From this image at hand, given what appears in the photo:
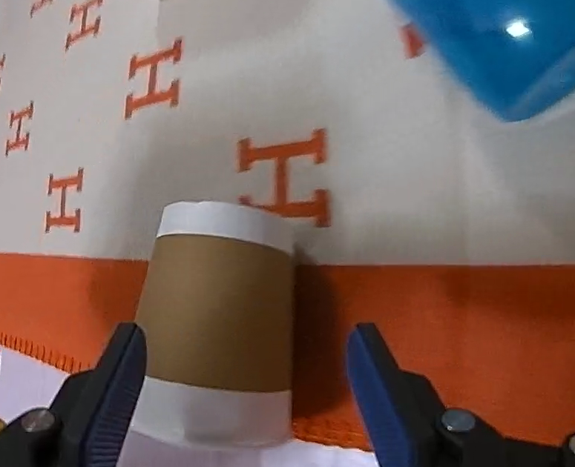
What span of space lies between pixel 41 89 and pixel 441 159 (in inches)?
12.60

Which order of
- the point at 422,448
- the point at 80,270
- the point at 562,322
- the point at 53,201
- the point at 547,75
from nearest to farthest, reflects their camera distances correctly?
1. the point at 422,448
2. the point at 547,75
3. the point at 562,322
4. the point at 80,270
5. the point at 53,201

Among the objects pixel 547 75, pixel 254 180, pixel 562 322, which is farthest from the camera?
pixel 254 180

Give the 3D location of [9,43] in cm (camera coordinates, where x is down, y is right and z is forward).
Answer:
(-20.0, -28.9, 38.0)

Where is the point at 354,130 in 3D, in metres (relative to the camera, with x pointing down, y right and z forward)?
(-0.043, 0.029, 0.187)

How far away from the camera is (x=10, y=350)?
31.7cm

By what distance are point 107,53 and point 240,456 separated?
0.268 meters

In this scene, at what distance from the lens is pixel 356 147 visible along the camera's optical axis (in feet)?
0.611

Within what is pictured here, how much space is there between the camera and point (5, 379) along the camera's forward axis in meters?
0.321

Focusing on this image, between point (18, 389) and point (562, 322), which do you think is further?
point (18, 389)

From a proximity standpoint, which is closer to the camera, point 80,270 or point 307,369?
point 307,369

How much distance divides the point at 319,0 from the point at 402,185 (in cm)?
10.2

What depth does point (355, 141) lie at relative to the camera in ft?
0.612

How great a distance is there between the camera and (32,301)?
0.301m

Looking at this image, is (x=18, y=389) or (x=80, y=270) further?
(x=18, y=389)

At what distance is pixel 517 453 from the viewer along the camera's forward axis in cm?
7.5

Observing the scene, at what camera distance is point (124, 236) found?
0.827 ft

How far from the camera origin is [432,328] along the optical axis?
0.538 feet

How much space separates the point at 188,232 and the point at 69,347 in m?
0.176

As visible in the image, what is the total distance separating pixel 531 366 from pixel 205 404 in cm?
11.6

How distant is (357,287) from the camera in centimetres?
18.1

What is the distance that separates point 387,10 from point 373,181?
0.078 meters

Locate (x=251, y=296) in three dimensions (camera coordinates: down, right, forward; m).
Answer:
(0.022, -0.012, 0.156)
